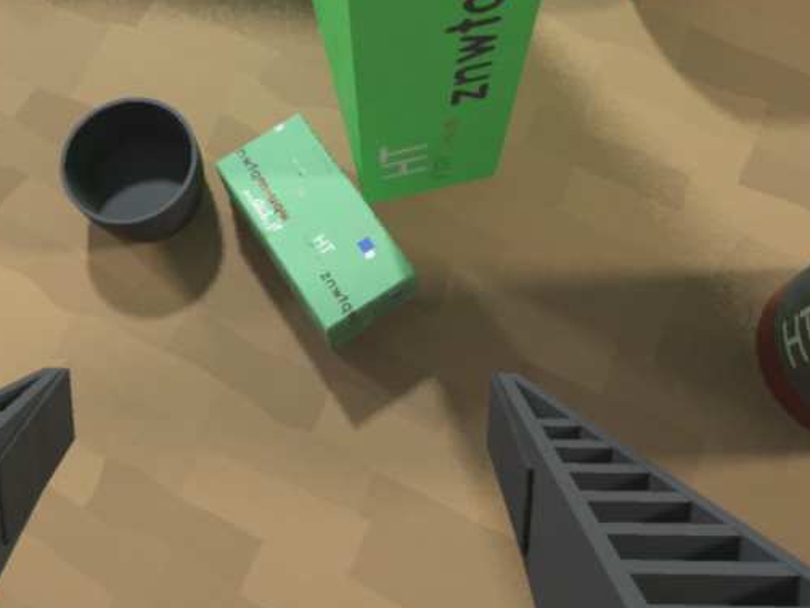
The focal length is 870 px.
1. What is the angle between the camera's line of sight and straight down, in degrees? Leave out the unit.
16
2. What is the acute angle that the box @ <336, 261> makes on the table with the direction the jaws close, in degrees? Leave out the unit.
56
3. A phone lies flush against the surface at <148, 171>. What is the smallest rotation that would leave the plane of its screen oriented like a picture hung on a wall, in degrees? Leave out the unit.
90
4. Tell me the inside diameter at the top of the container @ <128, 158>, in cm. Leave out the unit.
4.3
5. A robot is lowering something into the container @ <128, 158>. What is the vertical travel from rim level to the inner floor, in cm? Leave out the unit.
2.4
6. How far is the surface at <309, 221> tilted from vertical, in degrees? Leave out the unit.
90
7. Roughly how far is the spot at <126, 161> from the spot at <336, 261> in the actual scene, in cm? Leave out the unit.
9.4
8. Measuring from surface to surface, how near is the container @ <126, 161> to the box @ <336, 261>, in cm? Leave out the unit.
0.6
